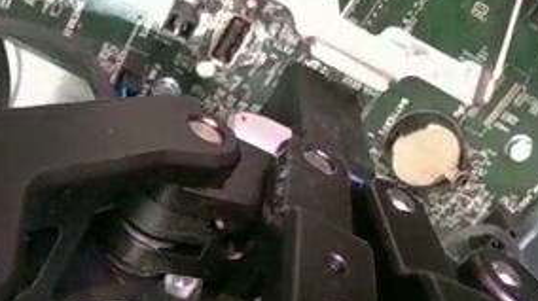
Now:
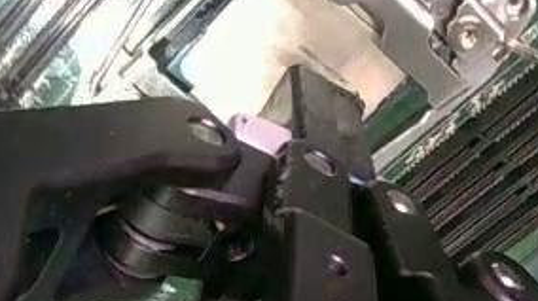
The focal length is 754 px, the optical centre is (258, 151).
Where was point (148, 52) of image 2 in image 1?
out of view
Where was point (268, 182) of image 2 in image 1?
on the gripper
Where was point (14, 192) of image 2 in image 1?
on the gripper
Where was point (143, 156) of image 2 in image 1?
on the gripper
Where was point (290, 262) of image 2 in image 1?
on the gripper
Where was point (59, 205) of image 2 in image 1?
on the gripper
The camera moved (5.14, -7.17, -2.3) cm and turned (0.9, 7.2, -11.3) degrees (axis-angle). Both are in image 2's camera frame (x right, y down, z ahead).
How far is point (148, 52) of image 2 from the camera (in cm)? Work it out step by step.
Match in image 1: out of view, so can't triangulate
Estimated depth ≈ 18.2 cm
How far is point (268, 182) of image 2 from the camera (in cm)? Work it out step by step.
Match in image 1: it moves with the camera, so can't triangulate
Estimated depth ≈ 12.4 cm
